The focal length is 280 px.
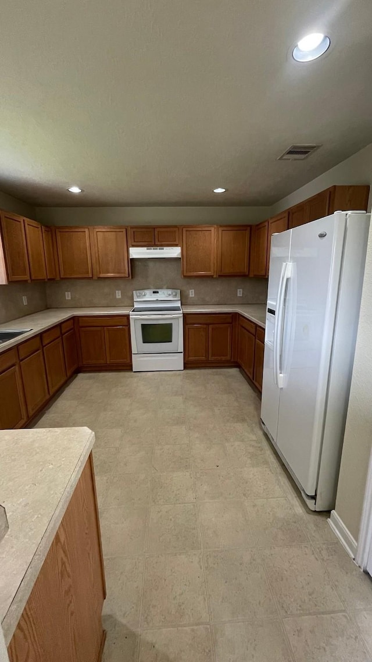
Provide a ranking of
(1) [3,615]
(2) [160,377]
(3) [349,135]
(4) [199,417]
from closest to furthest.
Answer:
(1) [3,615] → (3) [349,135] → (4) [199,417] → (2) [160,377]

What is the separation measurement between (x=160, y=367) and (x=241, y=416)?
5.24ft

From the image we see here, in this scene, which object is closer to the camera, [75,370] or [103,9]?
[103,9]

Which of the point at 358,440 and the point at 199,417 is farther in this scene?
the point at 199,417

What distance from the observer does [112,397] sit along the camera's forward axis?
10.8ft

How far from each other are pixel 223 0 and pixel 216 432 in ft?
8.66

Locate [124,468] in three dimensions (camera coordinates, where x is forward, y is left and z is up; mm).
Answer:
(2115, 466, -1045)

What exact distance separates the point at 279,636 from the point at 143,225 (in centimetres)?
410

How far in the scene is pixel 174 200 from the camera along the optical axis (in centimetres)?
385

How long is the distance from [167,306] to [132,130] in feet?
8.36

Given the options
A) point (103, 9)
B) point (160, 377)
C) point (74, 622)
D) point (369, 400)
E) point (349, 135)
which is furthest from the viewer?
point (160, 377)

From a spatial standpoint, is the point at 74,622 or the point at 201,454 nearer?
the point at 74,622

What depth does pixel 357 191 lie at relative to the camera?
2170 mm

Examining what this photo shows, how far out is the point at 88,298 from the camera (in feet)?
14.6

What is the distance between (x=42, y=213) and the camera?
423cm

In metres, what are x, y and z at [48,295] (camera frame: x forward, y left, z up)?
(4.40, 2.18, 0.56)

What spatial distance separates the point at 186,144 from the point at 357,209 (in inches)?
56.0

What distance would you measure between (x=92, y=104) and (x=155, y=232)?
239 cm

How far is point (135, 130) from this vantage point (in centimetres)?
190

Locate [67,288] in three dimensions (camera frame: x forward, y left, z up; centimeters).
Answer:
(440, 188, 67)

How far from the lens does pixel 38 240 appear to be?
3.54 m

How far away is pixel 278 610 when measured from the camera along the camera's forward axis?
1229mm

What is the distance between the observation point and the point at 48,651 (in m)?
0.63
